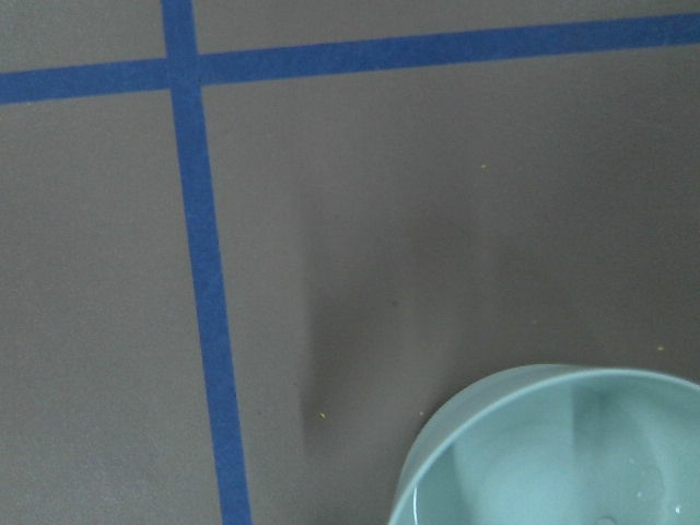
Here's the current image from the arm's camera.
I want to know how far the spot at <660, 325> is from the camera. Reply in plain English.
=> About 177 millimetres from the camera.
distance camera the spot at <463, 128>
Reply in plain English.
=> Estimated at 170 millimetres.
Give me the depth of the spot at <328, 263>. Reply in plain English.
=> It's 173 millimetres away.
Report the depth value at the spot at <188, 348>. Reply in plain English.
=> Roughly 175 millimetres.
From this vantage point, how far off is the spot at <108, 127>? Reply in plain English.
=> 169 millimetres, roughly.
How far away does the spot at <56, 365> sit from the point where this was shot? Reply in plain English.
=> Its depth is about 175 millimetres.
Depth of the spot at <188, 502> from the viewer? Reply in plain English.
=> Its depth is about 180 millimetres.
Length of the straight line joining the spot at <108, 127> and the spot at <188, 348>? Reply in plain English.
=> Approximately 79 millimetres.
